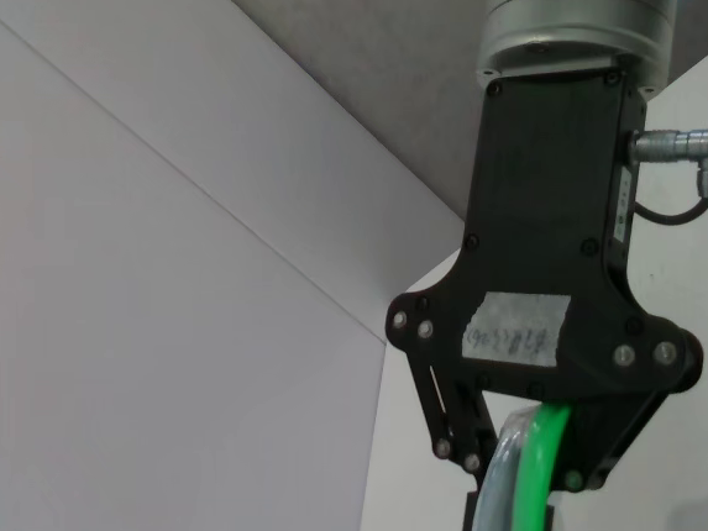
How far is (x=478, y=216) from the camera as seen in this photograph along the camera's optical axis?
15.5 centimetres

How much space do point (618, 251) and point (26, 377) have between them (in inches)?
13.36

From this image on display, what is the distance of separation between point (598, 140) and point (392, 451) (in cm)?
37.6

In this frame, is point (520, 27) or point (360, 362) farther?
point (360, 362)

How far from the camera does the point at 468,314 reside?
0.501 ft

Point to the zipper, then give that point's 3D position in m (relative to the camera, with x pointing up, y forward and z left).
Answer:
(545,456), at (-0.034, 0.135, -0.034)

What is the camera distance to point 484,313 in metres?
0.15

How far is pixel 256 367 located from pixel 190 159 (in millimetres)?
155

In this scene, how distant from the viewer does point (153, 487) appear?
0.42 metres

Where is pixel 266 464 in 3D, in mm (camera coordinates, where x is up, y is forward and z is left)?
(-124, 467, 54)

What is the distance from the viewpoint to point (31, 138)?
1.499 feet

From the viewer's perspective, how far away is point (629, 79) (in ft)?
0.48

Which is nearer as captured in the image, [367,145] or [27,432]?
[27,432]

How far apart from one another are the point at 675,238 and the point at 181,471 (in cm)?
28.8

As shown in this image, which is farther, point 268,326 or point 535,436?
point 268,326

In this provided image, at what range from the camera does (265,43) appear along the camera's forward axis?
641 millimetres

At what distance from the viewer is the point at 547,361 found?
0.14 meters

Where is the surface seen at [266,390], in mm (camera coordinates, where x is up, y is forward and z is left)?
(-82, 490, 57)
